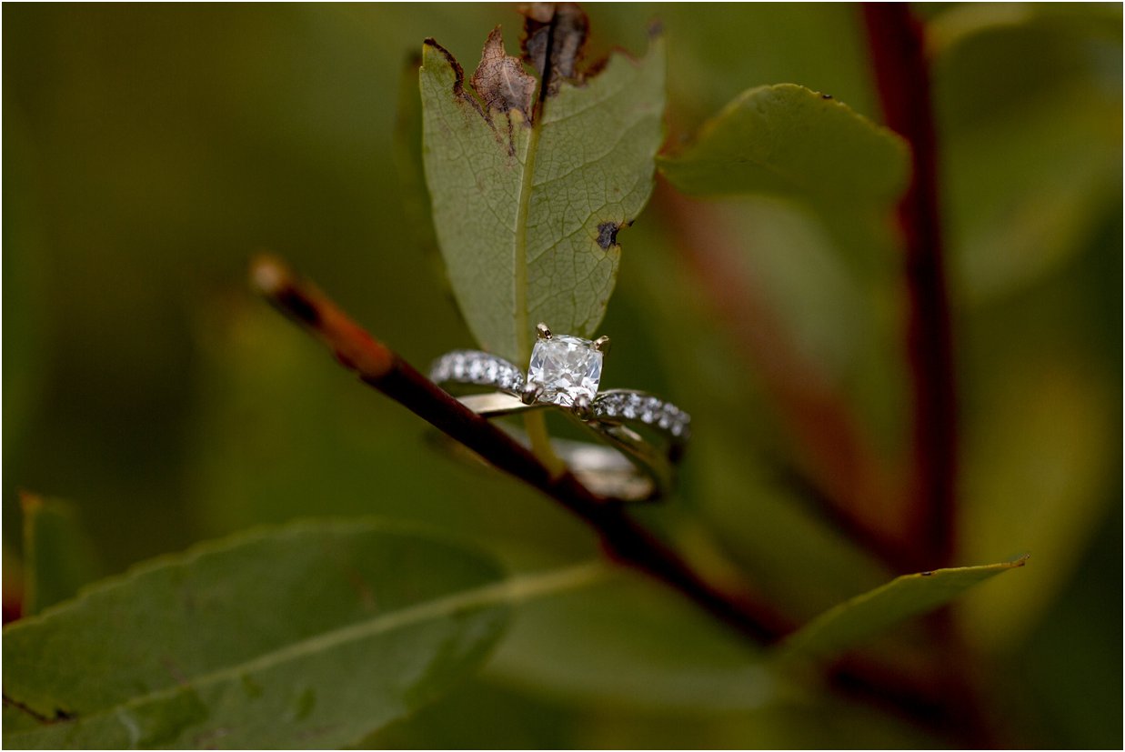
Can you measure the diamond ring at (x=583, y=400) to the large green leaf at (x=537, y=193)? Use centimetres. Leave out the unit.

1.6

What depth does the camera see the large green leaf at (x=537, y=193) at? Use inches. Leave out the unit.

4.4

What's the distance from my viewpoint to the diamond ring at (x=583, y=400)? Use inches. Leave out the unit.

4.5

